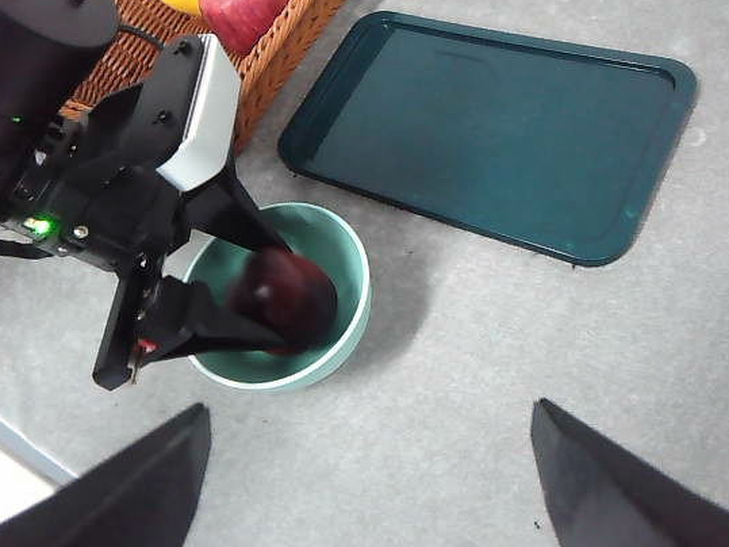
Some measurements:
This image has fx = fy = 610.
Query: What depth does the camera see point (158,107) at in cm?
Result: 25.0
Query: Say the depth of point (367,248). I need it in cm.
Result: 41.9
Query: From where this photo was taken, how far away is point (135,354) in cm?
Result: 26.9
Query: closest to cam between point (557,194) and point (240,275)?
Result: point (240,275)
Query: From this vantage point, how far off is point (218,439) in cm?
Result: 38.5
